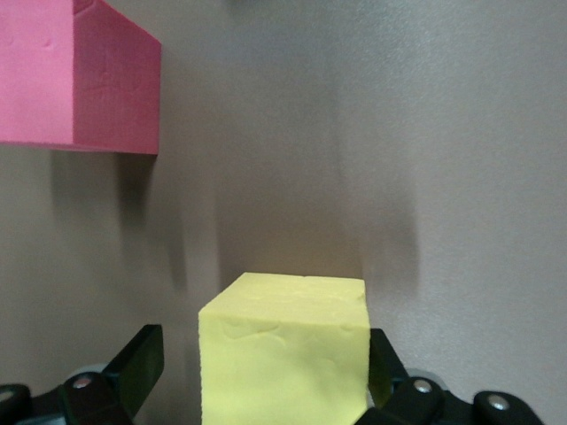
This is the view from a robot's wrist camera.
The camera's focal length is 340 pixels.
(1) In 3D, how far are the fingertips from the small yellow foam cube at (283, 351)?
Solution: about 47 millimetres
